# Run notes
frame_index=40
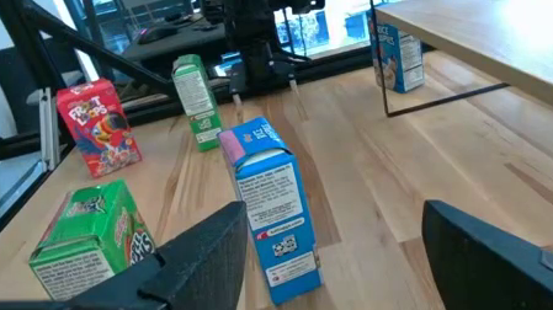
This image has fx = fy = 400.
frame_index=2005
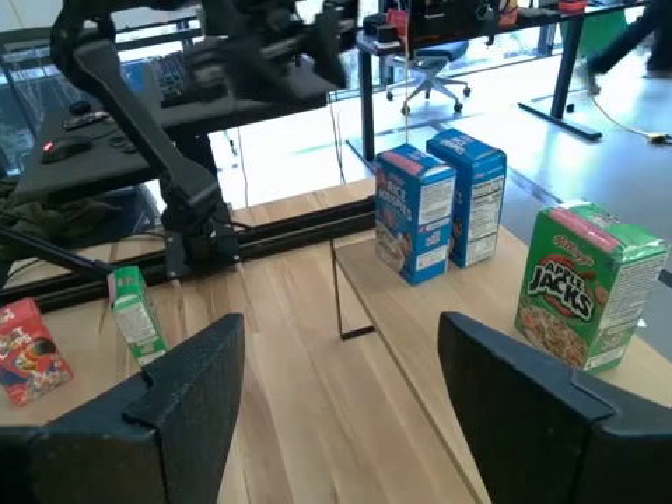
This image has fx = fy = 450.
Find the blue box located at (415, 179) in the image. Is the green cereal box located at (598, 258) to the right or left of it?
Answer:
right
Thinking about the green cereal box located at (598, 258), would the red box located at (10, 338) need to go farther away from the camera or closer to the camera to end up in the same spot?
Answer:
closer
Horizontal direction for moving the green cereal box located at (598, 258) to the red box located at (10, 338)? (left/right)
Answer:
left
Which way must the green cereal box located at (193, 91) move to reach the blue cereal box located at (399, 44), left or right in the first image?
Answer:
right
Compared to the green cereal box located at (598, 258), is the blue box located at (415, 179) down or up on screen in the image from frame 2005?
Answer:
up
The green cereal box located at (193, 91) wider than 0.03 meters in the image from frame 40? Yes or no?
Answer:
Yes
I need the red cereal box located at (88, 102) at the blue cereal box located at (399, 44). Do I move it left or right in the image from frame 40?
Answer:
right
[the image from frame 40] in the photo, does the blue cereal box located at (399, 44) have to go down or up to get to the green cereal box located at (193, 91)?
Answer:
down
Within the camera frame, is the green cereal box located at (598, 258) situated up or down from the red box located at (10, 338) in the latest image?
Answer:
up
